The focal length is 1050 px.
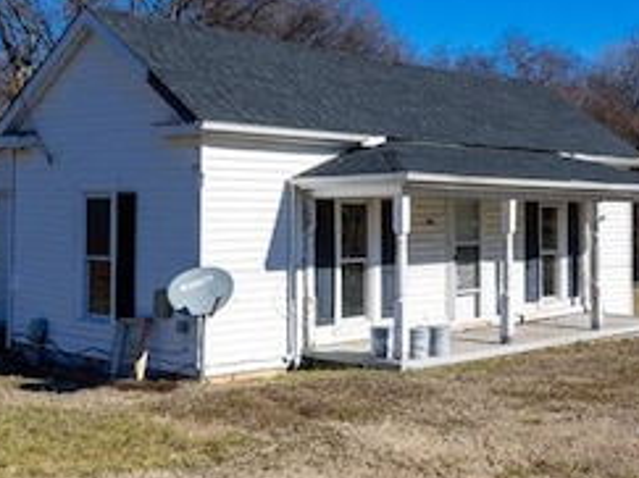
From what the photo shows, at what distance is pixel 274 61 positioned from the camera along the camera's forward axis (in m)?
15.2

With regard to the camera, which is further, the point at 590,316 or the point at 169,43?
the point at 590,316

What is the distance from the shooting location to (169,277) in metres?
12.2

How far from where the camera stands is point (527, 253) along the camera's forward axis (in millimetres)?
17349

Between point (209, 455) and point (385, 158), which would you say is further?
point (385, 158)

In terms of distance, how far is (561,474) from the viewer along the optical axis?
7727mm

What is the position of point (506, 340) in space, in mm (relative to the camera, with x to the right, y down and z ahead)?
(2514, 1353, 14579)

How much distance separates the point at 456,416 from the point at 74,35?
7007 millimetres

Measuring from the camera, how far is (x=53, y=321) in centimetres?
1371

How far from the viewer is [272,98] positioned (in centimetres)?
1351

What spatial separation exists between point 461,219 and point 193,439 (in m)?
7.74

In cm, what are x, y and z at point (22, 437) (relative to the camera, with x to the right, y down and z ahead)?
(-252, 167, 888)

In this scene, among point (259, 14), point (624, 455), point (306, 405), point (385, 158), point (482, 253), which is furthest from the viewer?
point (259, 14)

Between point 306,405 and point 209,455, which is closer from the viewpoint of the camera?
point 209,455

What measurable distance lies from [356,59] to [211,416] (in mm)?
9259

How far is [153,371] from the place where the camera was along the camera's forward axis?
1241 centimetres

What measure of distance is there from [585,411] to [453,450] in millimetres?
2243

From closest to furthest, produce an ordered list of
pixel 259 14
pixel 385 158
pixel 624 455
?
pixel 624 455, pixel 385 158, pixel 259 14

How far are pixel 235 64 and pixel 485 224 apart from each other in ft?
15.5

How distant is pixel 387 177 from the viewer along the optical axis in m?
12.3

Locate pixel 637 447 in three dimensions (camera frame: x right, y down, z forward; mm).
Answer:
(2497, 1634, 8610)

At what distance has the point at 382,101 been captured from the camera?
1597cm

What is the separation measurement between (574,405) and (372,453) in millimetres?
2924
